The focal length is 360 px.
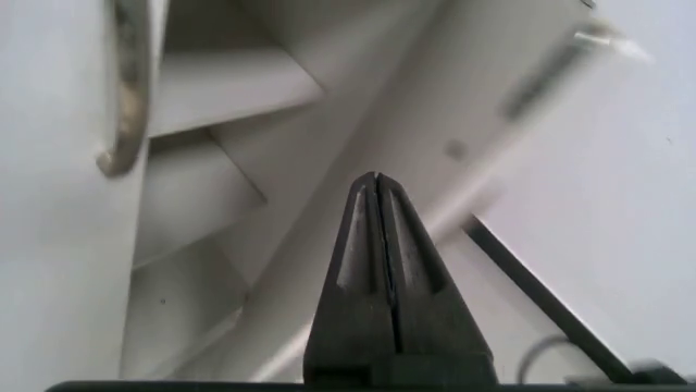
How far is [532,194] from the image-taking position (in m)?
0.880

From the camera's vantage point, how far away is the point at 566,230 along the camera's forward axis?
0.869 m

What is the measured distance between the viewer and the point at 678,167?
2.348ft

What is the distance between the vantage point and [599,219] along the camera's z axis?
82.3cm
